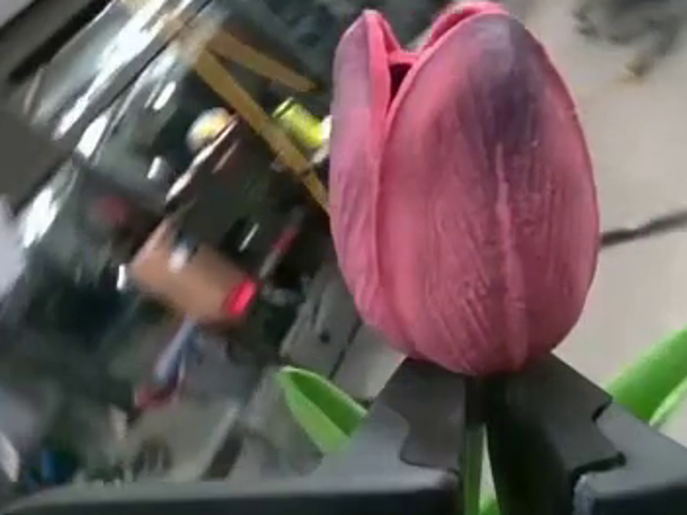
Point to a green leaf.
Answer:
[670,367]

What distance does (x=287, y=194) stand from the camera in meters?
2.440

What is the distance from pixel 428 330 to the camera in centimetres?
8.5

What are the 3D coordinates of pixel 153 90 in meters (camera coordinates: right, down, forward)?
(-1.016, -0.910, 3.574)

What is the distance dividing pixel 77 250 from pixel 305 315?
120.4 centimetres

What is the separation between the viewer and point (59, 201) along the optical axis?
131.53 inches

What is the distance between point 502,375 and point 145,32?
3.866 m

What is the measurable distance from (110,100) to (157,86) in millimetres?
254

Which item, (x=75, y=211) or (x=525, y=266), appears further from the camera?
(x=75, y=211)

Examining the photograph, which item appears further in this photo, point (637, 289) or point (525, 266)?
point (637, 289)

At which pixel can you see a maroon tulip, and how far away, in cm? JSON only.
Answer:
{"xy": [465, 201], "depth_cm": 8.0}

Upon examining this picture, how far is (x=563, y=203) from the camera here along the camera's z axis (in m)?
0.080

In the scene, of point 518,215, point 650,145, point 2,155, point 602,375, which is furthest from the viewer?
point 2,155

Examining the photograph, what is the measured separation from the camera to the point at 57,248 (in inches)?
130.34

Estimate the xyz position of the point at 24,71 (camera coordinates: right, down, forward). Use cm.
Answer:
(-155.4, -92.3, 331.2)

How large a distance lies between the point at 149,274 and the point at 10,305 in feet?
4.130

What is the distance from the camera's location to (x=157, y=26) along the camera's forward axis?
3613 mm

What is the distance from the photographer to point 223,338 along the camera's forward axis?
104.50 inches

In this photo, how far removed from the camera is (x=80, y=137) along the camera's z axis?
3.406 m
